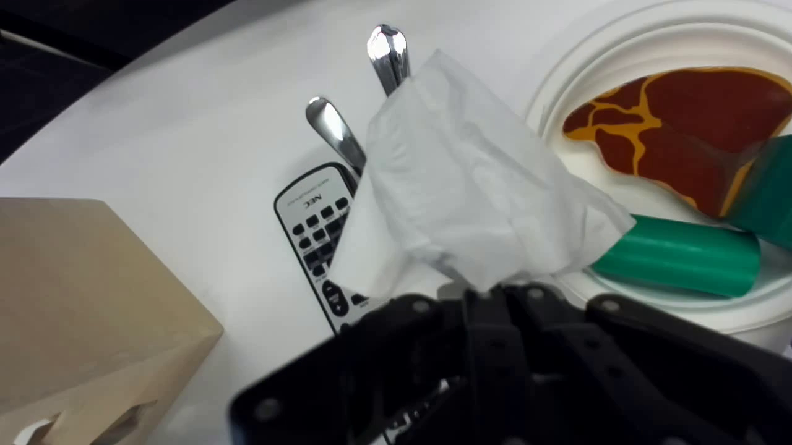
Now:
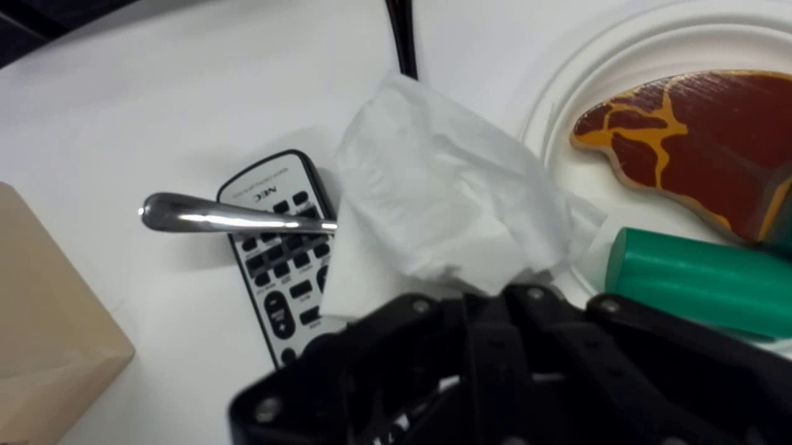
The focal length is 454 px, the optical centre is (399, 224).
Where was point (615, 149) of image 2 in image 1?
[599, 143]
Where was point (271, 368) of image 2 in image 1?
[331, 336]
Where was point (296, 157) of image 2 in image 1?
[335, 169]
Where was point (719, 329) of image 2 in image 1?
[687, 289]
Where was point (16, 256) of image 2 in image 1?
[123, 263]
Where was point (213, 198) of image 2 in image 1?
[271, 205]
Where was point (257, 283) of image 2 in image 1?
[315, 273]
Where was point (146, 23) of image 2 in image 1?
[190, 52]
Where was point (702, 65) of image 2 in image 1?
[676, 62]
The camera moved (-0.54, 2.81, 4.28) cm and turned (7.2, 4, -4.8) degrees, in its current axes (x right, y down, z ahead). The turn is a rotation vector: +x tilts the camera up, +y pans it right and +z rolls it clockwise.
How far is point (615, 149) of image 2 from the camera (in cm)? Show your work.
In image 1: (599, 143)
Lens distortion: small
Without the rotation = (599, 143) rotated by (-7.2, -4, 4.8) degrees = (564, 217)
Disparity in y = 217 - 149 = 68 px
Pixels from centre = 217 - 224 = -7 px
Depth = (focal length · move down - pixels from centre · move ahead) / disparity = (454 · 2.81 - (-7) · 4.28) / 68 = (1275.74 - (-29.96)) / 68 = 1305.7 / 68 = 19.2 cm
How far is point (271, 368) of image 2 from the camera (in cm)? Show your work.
In image 1: (331, 336)
Lens distortion: small
Without the rotation = (331, 336) rotated by (-7.2, -4, 4.8) degrees = (283, 393)
Disparity in y = 393 - 368 = 25 px
Pixels from centre = 393 - 224 = 169 px
Depth = (focal length · move down - pixels from centre · move ahead) / disparity = (454 · 2.81 - 169 · 4.28) / 25 = (1275.74 - 723.32) / 25 = 552.42 / 25 = 22.1 cm
